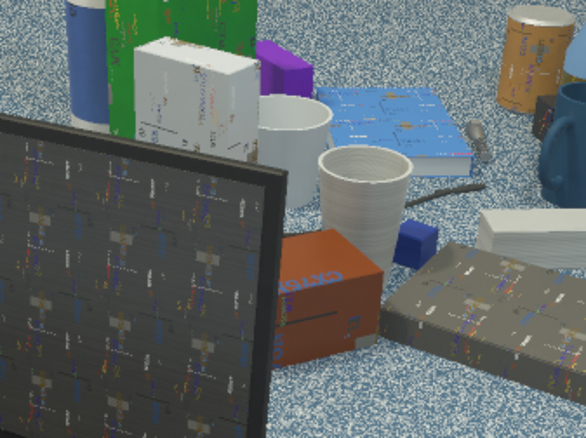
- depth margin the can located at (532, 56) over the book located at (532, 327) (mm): 436
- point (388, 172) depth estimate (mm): 906
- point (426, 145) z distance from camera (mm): 1138
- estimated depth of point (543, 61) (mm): 1258
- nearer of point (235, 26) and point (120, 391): point (120, 391)
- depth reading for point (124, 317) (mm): 629
